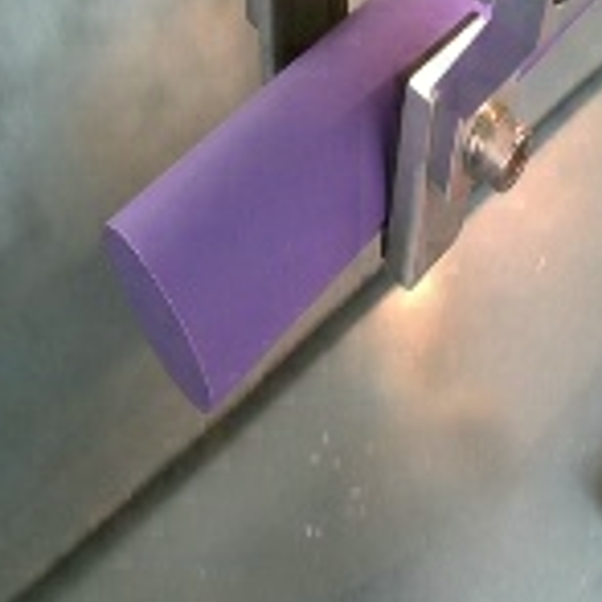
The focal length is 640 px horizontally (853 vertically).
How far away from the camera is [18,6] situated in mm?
237

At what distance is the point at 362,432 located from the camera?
10.88 inches

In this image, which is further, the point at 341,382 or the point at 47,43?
the point at 341,382

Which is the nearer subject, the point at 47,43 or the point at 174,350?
the point at 174,350

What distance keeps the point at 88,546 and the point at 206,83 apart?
0.149 m

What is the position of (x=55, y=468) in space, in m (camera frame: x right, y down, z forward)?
(-0.092, 0.047, 0.241)

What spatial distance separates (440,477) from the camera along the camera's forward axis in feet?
0.872

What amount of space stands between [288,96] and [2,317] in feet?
0.492

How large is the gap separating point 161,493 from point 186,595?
0.035 metres

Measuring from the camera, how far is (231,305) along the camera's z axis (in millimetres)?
121

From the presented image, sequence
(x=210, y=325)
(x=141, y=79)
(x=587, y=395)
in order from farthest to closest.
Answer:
(x=587, y=395)
(x=141, y=79)
(x=210, y=325)

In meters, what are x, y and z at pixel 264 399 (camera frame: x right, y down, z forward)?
(-0.016, 0.033, 0.284)

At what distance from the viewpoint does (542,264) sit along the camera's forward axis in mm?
319

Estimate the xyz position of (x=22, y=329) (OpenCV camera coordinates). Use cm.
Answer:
(-10.2, 0.8, 23.7)

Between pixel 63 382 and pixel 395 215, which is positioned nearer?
pixel 395 215

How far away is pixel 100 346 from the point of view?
0.816ft

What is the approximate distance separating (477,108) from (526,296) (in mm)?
206

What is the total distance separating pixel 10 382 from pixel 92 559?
0.061 meters

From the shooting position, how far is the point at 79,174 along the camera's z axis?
0.246 meters

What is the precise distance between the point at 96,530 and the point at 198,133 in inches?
5.01

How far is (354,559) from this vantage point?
0.820 ft

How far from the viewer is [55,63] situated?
0.243m

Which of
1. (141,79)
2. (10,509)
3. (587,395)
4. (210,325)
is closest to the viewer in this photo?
(210,325)
